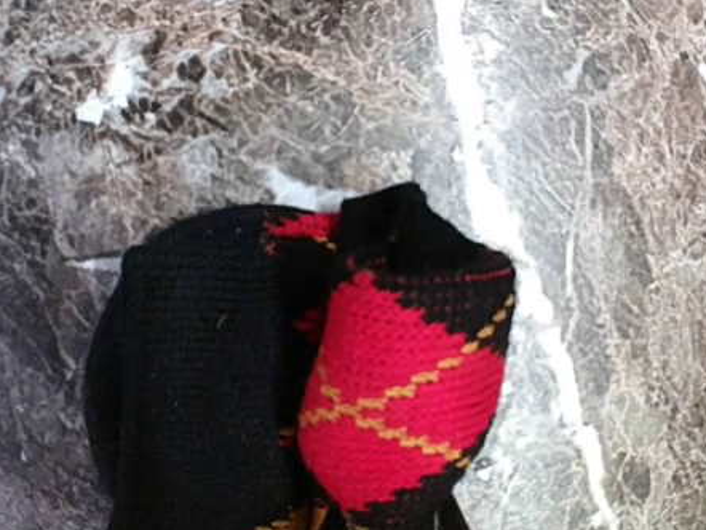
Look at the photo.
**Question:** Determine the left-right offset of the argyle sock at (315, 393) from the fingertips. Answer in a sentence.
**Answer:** Measured left/right from the fingertips, the argyle sock at (315, 393) sits 1.2 centimeters left.

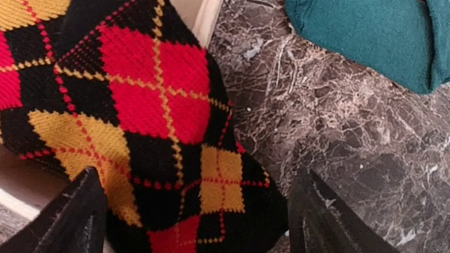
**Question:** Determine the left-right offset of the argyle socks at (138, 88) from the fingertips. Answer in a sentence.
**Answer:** Measured left/right from the fingertips, the argyle socks at (138, 88) sits 1.9 centimeters left.

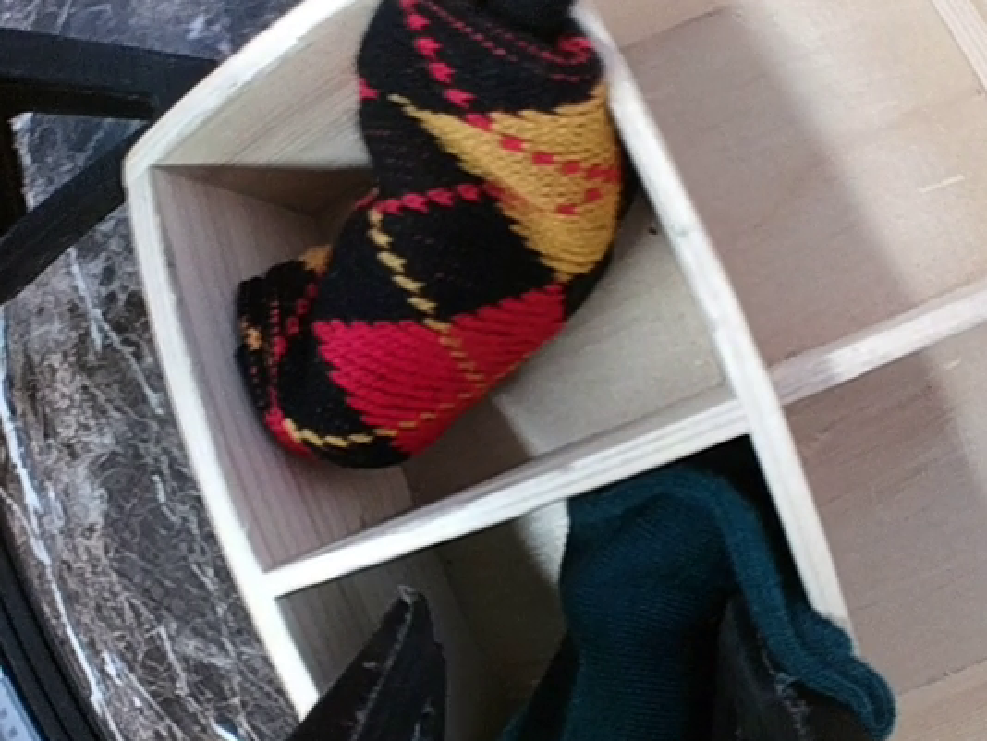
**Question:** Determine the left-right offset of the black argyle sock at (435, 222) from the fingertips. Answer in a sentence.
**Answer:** Measured left/right from the fingertips, the black argyle sock at (435, 222) sits 2.1 centimeters left.

